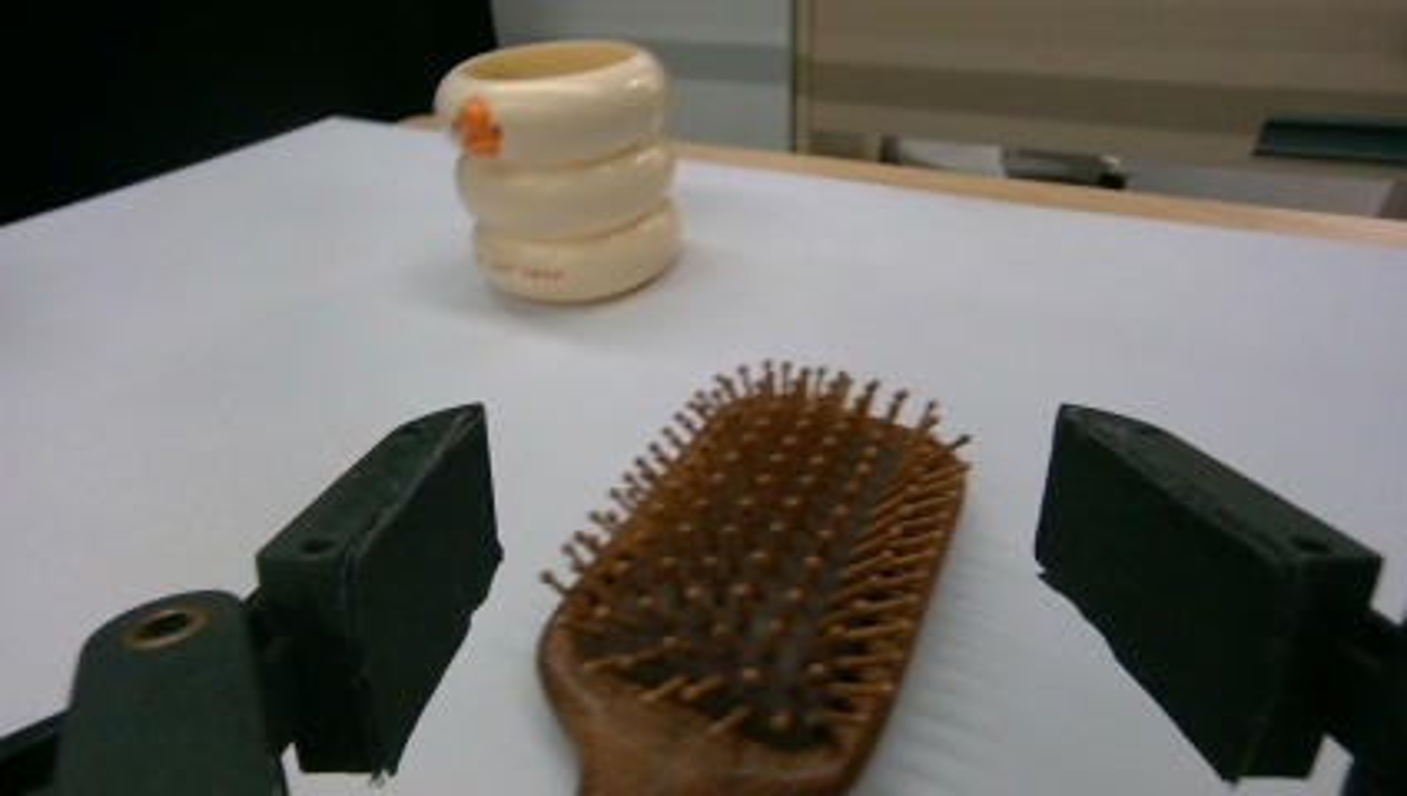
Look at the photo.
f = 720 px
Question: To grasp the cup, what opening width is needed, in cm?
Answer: I'd estimate 9.5 centimetres.

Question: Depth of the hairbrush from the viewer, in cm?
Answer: Somewhere near 15.6 centimetres.

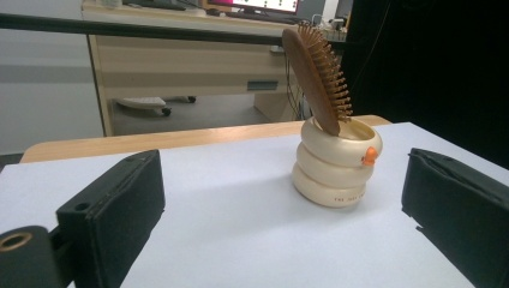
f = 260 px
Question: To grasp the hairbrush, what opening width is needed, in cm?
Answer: I'd estimate 4.2 centimetres.

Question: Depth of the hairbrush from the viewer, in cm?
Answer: Somewhere near 25.4 centimetres.

